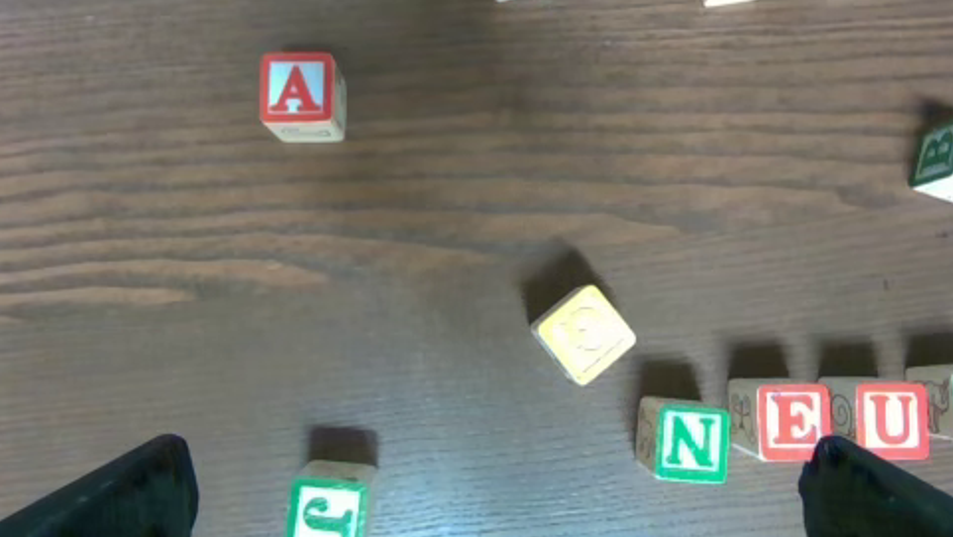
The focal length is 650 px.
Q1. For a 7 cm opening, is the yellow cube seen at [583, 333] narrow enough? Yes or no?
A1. Yes

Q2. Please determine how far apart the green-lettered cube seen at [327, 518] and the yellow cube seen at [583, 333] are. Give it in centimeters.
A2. Between the green-lettered cube seen at [327, 518] and the yellow cube seen at [583, 333], the distance is 12 cm.

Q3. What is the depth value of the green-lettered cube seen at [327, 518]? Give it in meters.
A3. The z-distance from the camera to the green-lettered cube seen at [327, 518] is 0.25 m.

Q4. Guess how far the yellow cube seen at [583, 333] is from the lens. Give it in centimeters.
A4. The distance between the lens and the yellow cube seen at [583, 333] is 26 cm.

